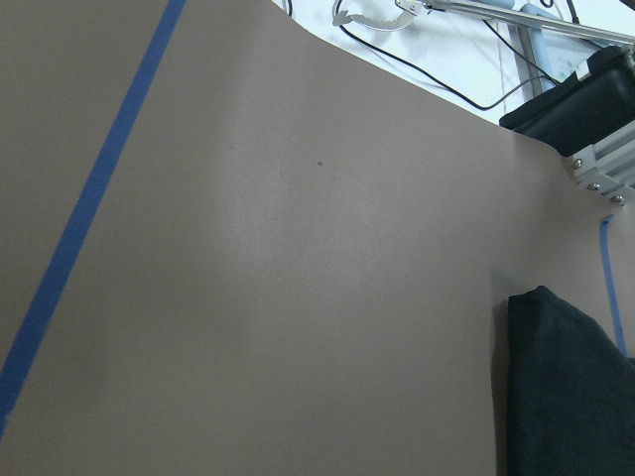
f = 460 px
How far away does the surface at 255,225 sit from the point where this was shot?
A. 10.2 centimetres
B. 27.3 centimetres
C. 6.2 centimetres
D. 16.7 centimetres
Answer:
B.
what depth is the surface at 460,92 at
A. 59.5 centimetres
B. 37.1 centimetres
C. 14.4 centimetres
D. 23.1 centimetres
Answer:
A.
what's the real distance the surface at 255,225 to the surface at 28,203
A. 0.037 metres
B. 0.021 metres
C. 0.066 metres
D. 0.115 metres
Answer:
D.
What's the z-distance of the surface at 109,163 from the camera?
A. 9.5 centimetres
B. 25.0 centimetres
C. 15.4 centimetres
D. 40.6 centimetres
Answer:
B.
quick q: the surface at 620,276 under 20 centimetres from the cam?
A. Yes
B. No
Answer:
B.
